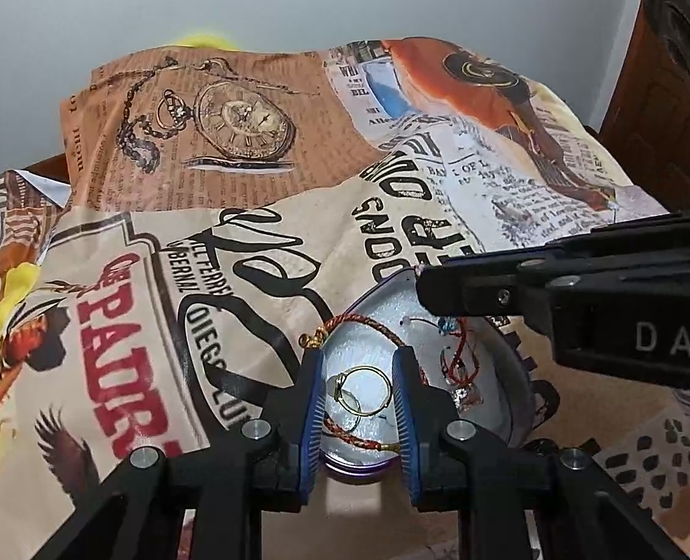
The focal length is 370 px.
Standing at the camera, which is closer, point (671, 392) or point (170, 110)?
point (671, 392)

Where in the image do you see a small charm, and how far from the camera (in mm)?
[464, 391], 152 mm

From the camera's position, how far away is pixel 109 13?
77.3 centimetres

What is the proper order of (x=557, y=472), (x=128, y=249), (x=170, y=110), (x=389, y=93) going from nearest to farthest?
(x=557, y=472) < (x=128, y=249) < (x=170, y=110) < (x=389, y=93)

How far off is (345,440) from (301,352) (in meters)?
0.05

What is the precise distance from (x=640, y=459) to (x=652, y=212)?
293mm

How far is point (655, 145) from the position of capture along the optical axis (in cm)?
132.8

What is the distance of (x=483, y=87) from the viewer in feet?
1.71

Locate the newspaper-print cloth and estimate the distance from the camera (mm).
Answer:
(239,251), 249 mm

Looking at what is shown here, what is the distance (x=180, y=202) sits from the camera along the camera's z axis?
0.34 meters

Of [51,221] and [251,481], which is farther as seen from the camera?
[51,221]

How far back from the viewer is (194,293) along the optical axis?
0.20 metres

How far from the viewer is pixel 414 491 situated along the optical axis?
0.07 m

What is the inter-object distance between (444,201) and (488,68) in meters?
0.46

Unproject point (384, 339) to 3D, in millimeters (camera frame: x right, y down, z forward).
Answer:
(18, 27, 169)

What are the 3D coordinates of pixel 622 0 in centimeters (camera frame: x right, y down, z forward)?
(146.7, -148.8, 113.1)

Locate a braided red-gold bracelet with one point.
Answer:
[370, 444]

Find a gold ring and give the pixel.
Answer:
(361, 391)

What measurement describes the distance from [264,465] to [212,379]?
0.11m

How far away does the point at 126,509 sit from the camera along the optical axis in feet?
0.17

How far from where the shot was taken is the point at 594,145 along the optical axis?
47.3cm
